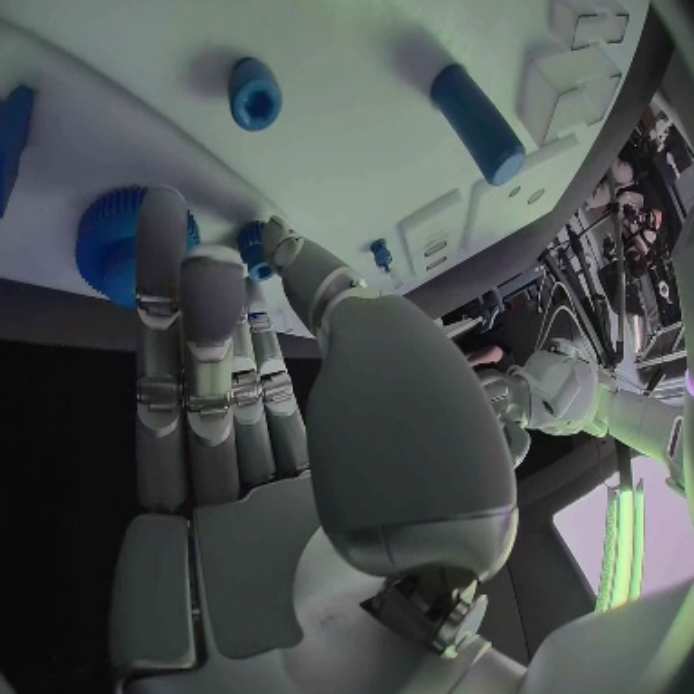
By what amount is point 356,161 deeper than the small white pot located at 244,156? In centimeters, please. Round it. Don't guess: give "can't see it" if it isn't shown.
can't see it
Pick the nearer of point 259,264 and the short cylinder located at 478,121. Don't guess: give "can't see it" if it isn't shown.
short cylinder located at 478,121
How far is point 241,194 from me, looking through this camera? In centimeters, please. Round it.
9
